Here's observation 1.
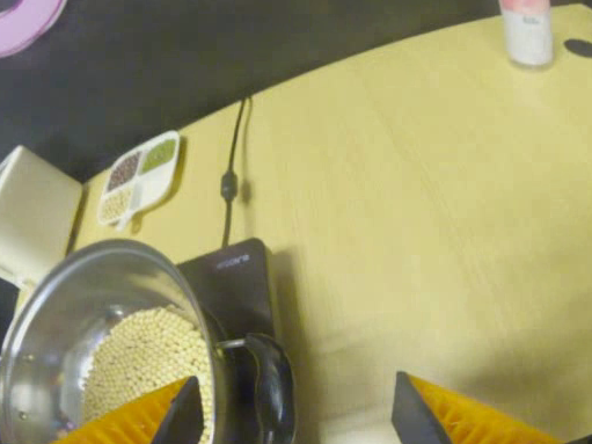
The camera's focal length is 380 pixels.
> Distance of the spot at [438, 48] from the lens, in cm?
Roughly 46.4 centimeters.
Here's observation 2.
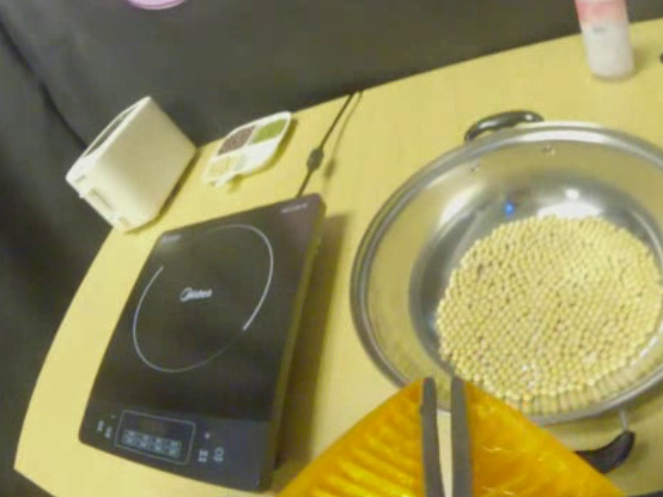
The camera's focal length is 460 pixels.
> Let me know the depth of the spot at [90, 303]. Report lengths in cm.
Roughly 68.5 centimeters.
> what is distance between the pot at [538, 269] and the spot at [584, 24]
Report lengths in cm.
Roughly 36.4 centimeters.
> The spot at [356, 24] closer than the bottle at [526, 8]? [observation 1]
Nope.
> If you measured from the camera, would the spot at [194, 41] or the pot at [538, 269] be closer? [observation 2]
The pot at [538, 269].
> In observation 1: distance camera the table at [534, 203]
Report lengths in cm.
Roughly 28.6 centimeters.
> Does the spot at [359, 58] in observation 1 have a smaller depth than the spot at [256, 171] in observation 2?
Yep.
